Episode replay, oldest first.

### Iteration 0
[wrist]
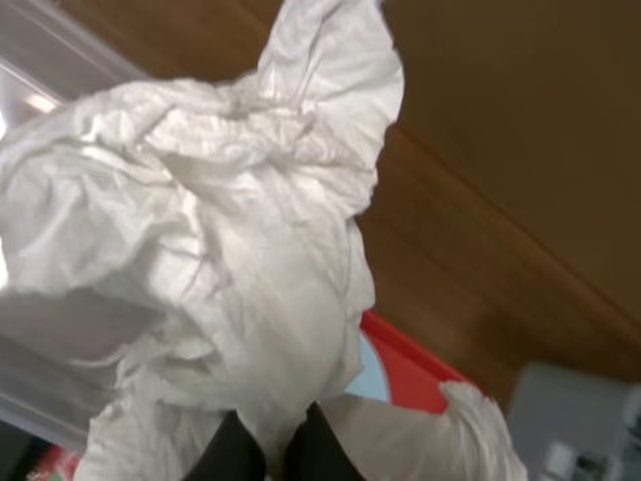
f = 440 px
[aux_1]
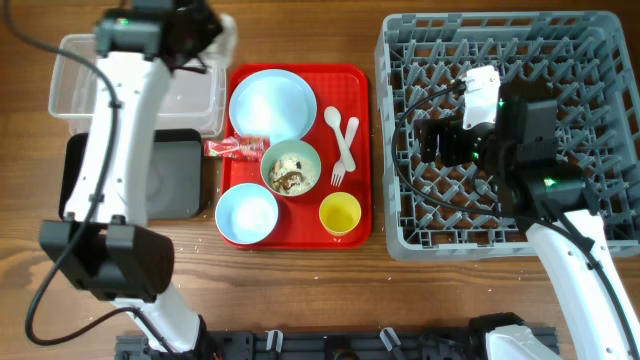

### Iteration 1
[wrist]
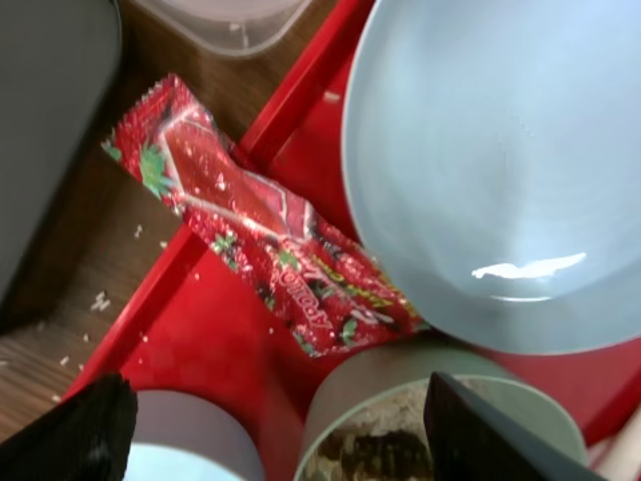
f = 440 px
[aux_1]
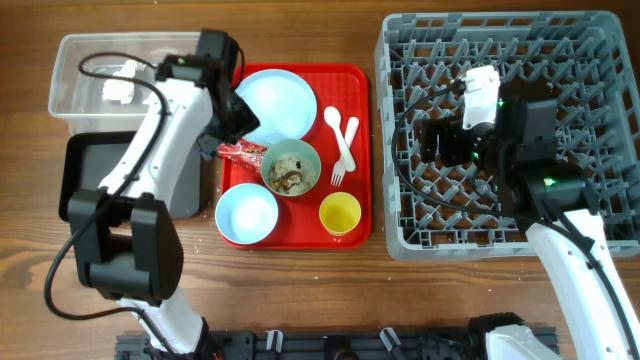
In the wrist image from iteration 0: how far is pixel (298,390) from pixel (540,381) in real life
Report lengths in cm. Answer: 41
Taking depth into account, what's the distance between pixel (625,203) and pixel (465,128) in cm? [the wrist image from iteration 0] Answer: 15
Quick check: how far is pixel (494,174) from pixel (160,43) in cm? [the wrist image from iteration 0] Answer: 33
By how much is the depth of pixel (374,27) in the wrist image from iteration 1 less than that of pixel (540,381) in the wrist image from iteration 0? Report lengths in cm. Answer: 28
